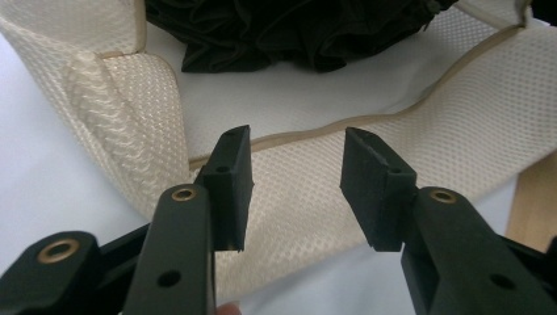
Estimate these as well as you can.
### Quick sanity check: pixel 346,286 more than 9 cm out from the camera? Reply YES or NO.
YES

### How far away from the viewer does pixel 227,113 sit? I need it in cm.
I'd estimate 20.2 cm.

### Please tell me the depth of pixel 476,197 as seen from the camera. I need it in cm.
17.4 cm from the camera.

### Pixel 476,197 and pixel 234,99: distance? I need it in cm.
Around 17.3 cm, point to point.

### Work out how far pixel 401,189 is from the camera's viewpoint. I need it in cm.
I'd say 7.9 cm.

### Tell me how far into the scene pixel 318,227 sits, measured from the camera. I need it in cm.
Estimated at 14.7 cm.

